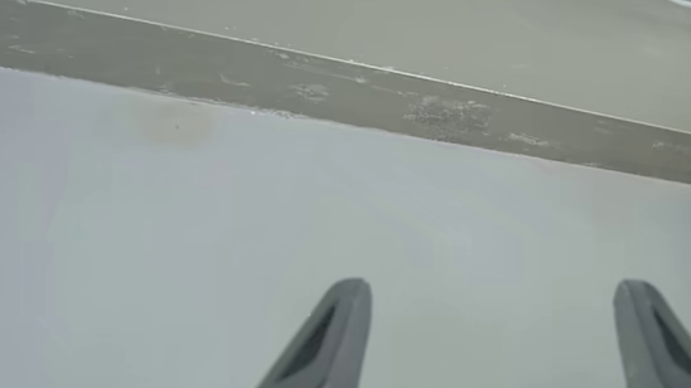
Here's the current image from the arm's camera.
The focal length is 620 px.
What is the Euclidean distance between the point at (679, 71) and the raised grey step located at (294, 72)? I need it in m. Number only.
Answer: 0.431
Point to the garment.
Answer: no garment in view
